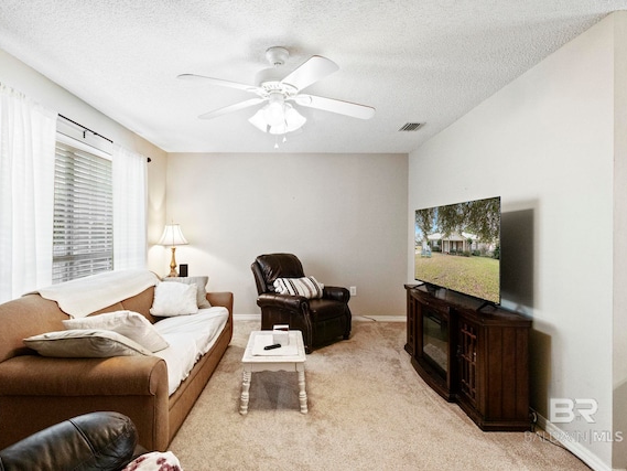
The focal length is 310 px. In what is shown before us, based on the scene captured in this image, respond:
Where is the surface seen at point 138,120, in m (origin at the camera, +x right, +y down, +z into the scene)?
(-1.86, -1.21, 3.29)

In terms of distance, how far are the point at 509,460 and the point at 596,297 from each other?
1.03 metres

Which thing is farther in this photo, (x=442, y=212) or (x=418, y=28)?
(x=442, y=212)

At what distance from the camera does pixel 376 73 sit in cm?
234

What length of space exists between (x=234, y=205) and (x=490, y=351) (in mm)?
3664

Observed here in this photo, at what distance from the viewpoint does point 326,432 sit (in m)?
2.02

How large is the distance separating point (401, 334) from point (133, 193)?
3.67m

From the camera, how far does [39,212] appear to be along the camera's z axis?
2.22 metres

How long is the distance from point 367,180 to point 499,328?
120 inches

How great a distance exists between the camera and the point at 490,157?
2.77 metres

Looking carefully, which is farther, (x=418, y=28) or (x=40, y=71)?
(x=40, y=71)

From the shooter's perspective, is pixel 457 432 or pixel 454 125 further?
pixel 454 125

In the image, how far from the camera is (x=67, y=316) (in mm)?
2097

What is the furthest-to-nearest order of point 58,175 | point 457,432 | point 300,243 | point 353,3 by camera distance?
point 300,243 > point 58,175 > point 457,432 > point 353,3

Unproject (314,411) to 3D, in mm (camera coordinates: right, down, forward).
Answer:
(5, 1263, 2254)

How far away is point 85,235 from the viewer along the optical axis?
2969 mm

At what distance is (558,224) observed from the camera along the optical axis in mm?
2044

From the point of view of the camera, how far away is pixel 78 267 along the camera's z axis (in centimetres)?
289

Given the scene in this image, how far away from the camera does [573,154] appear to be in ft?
6.35

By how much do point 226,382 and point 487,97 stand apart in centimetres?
335

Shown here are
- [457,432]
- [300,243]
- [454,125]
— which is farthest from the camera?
[300,243]

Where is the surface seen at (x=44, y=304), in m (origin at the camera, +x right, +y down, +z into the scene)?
(-1.71, 0.44, 1.97)

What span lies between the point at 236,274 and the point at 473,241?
327 centimetres
